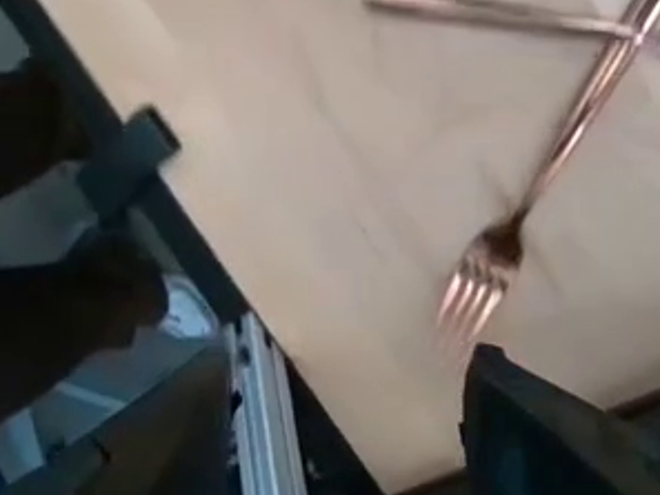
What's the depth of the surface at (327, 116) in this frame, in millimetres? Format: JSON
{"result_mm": 295}
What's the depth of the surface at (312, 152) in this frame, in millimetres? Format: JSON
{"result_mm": 302}
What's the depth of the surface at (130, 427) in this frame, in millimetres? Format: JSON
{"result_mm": 74}
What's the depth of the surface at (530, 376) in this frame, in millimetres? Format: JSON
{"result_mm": 95}
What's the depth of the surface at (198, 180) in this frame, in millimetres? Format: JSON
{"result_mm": 325}
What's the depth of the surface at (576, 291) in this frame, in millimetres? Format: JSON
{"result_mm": 283}
